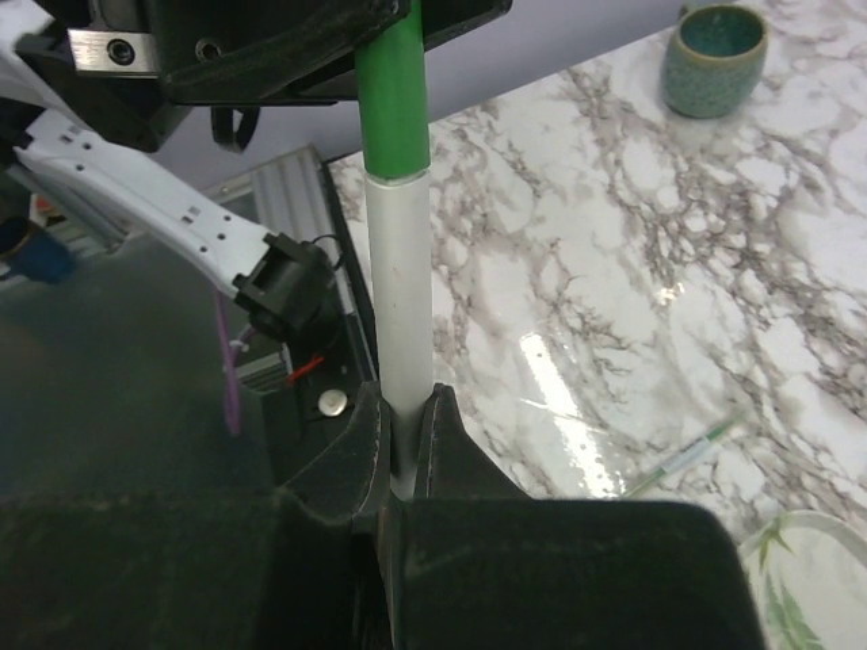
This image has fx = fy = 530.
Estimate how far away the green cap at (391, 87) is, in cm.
8.6
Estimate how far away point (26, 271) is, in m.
0.67
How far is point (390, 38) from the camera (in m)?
0.09
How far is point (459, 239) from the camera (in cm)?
62.0
